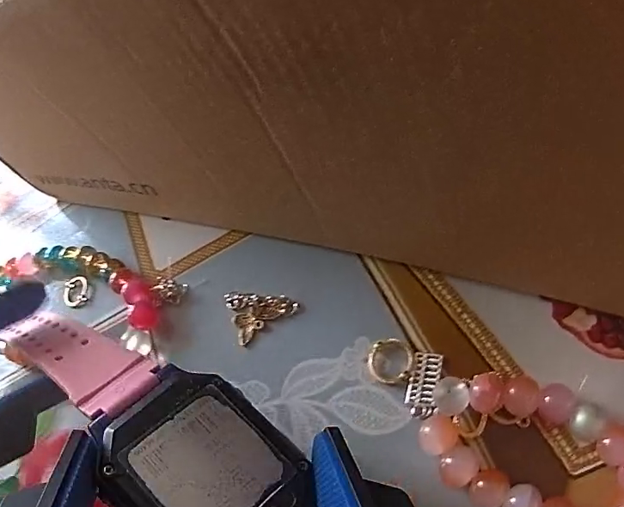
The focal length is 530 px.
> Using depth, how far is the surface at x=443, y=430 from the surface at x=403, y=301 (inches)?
I get 1.9 in.
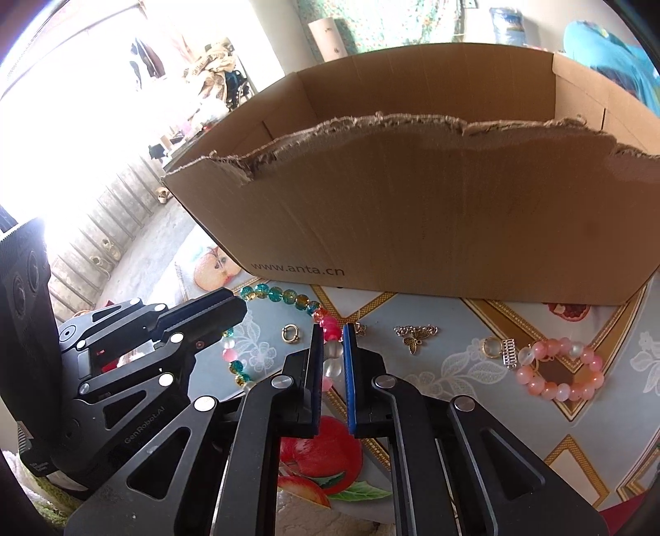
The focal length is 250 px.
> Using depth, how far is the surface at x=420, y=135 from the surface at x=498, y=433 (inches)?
I get 3.7 in.
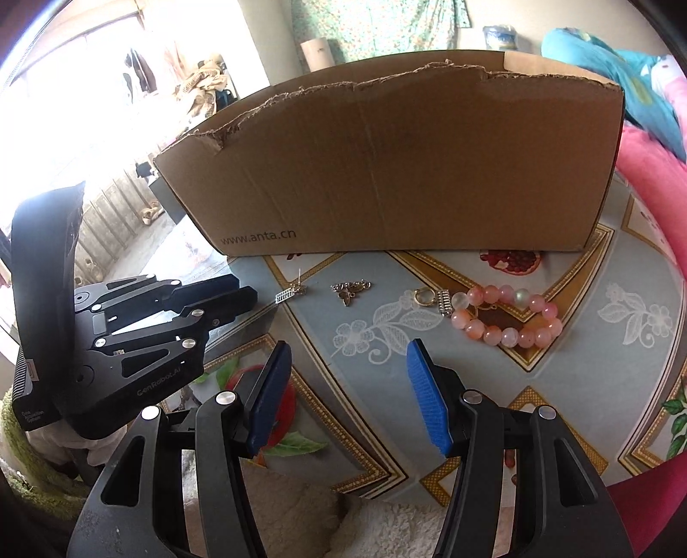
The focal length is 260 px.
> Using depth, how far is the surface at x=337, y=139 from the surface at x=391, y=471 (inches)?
I get 6.0 in.
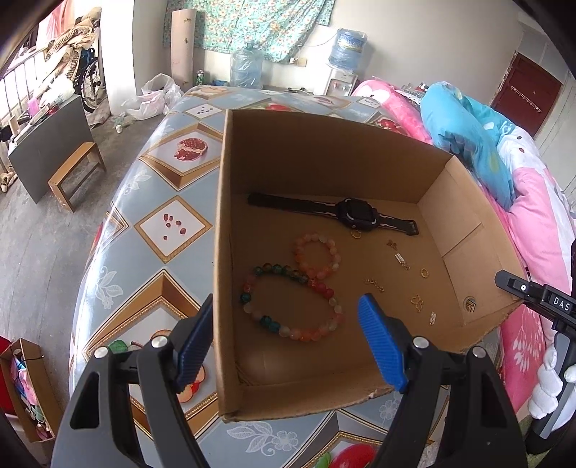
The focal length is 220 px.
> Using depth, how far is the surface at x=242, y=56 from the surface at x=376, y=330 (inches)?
I get 75.3 in.
